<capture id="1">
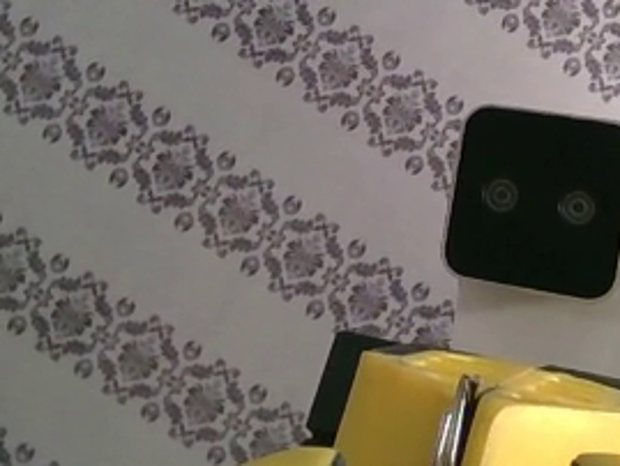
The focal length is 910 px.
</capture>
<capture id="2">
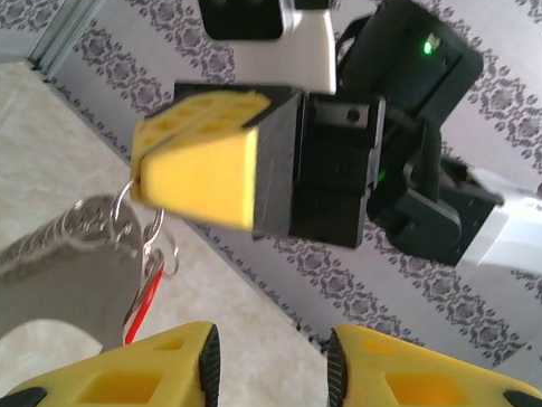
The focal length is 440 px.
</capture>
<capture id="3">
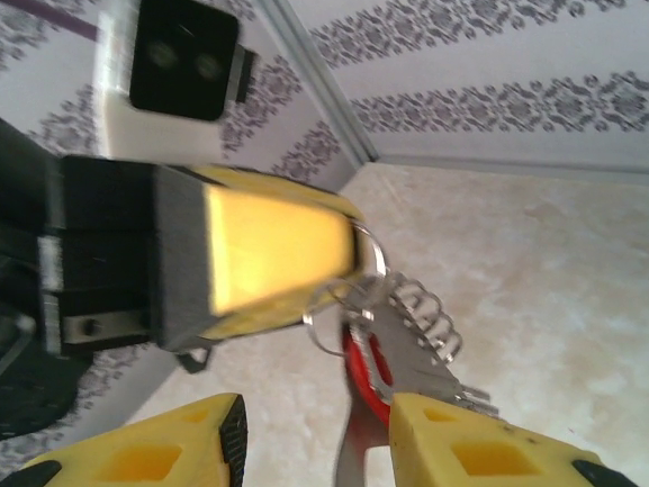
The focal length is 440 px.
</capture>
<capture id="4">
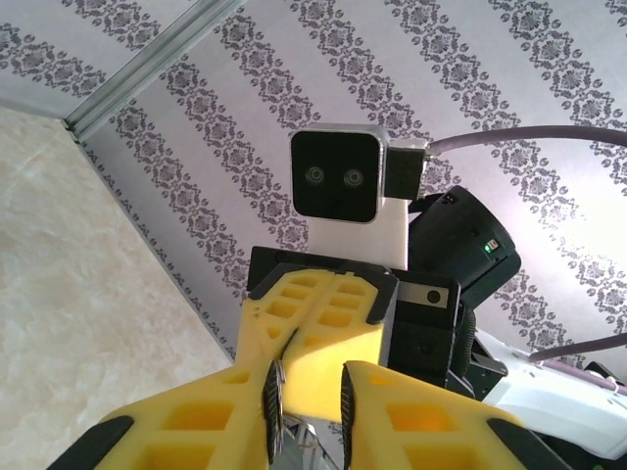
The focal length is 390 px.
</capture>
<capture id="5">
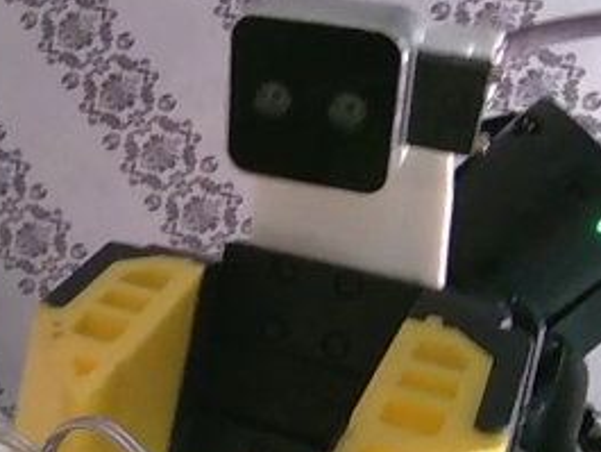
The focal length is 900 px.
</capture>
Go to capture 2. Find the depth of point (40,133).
0.607 m
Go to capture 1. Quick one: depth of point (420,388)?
0.135 m
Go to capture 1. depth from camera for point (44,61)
0.710 m
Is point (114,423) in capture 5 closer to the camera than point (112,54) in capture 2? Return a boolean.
true
